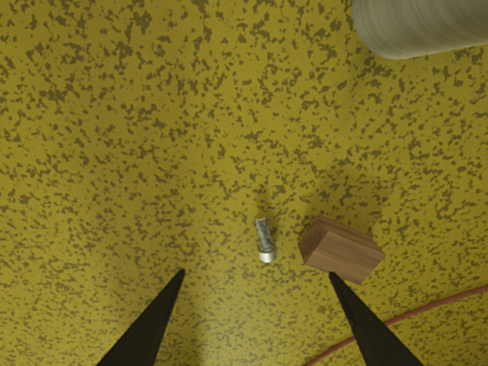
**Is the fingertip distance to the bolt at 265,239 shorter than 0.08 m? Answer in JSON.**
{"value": true}

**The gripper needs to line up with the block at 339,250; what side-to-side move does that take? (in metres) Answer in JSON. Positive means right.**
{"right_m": 0.060}

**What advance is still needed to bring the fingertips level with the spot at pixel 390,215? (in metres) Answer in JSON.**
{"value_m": 0.046}

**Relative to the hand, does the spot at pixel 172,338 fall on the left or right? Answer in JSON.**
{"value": "left"}

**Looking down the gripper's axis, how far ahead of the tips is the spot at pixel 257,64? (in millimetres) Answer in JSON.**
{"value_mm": 40}

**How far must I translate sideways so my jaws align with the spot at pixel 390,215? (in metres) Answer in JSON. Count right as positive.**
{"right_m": 0.107}

